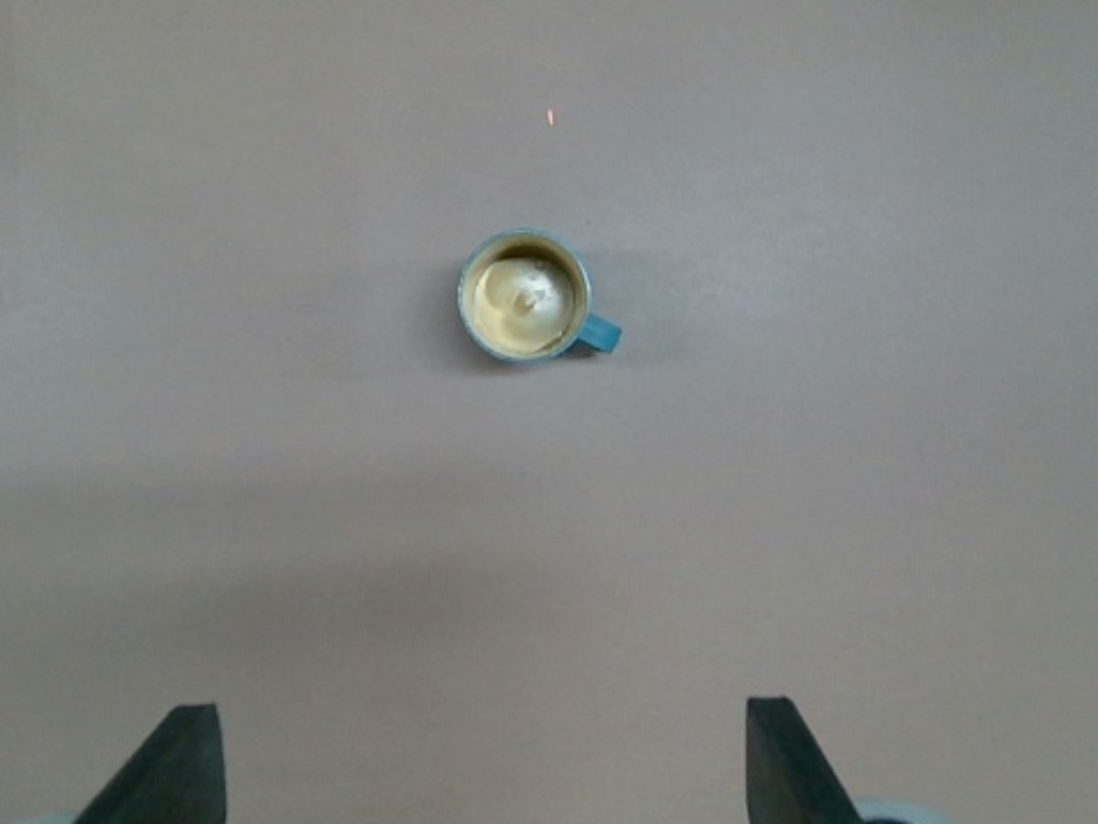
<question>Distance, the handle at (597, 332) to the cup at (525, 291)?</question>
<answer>I get 58 millimeters.</answer>
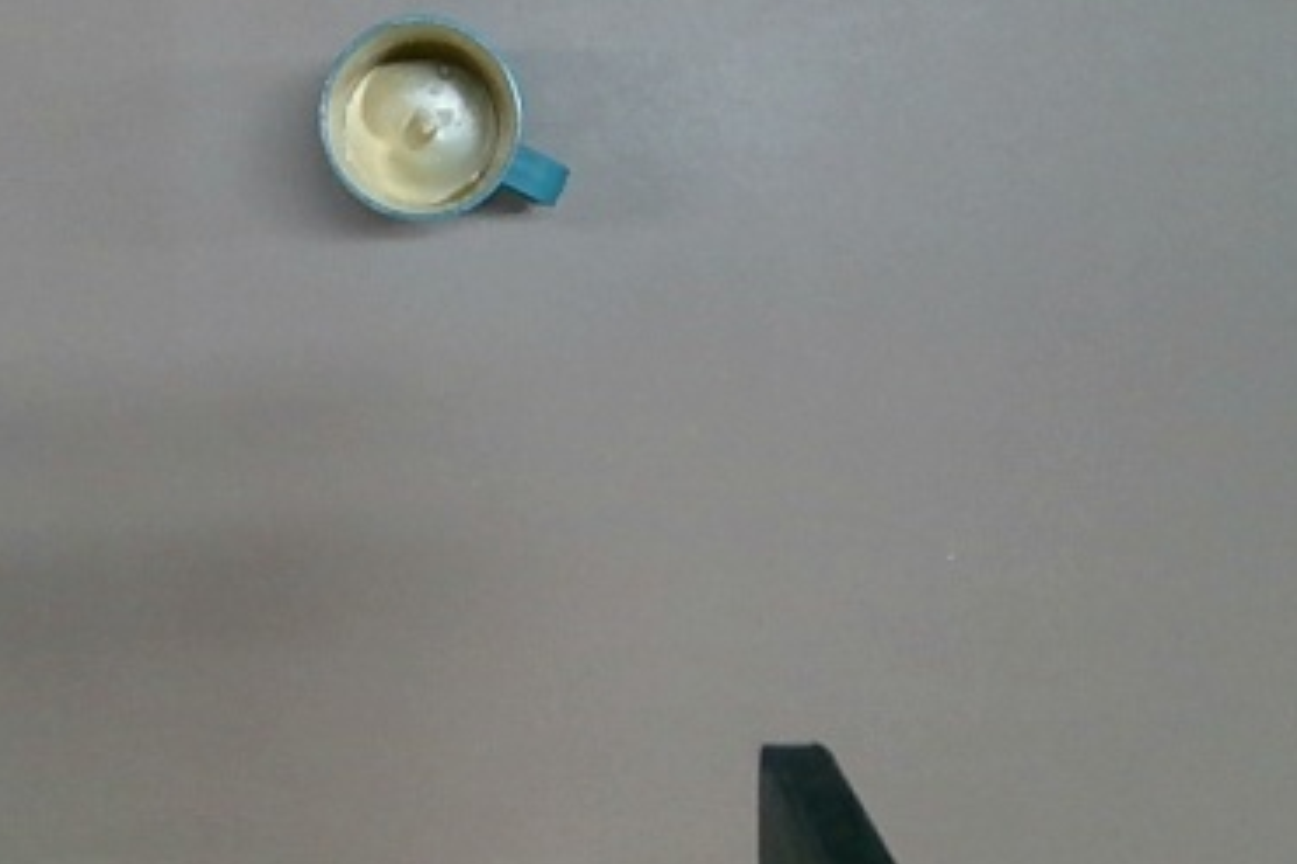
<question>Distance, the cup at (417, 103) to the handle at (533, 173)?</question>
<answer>I get 62 millimeters.</answer>
